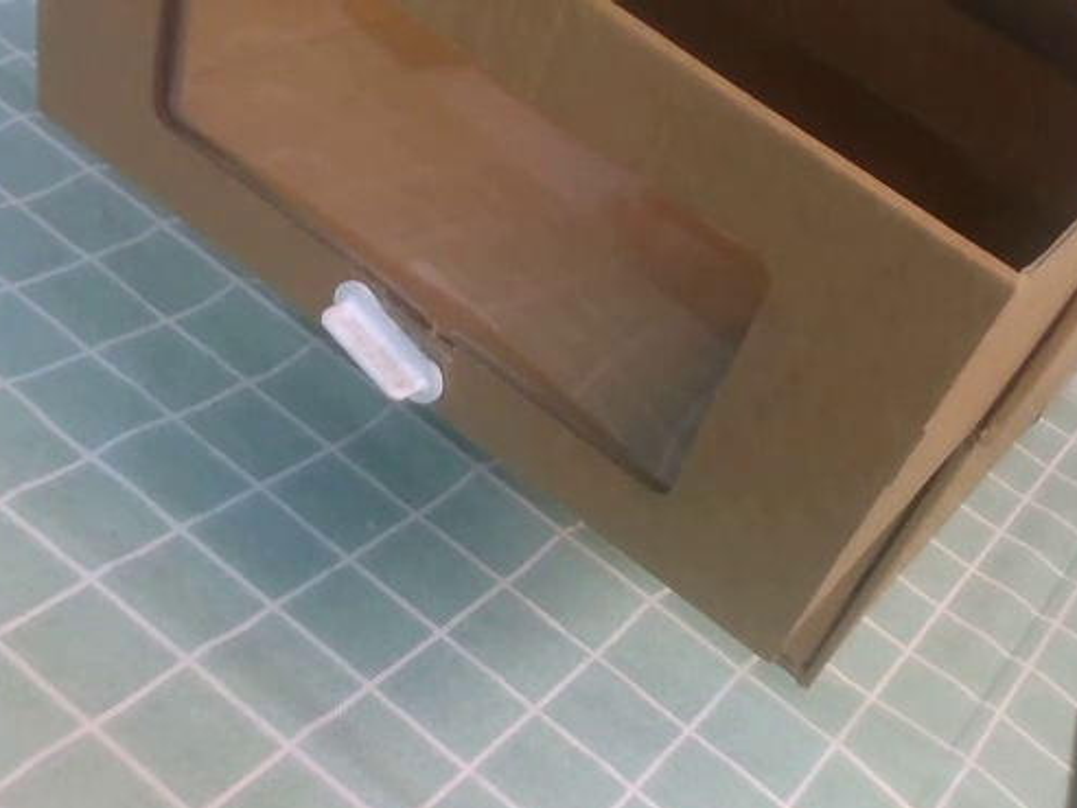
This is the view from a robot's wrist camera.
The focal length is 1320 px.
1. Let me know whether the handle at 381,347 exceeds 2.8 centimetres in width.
No.
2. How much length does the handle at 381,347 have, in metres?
0.038 metres.
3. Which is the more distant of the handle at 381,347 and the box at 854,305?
The handle.
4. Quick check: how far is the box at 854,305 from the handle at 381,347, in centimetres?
13.4 centimetres.
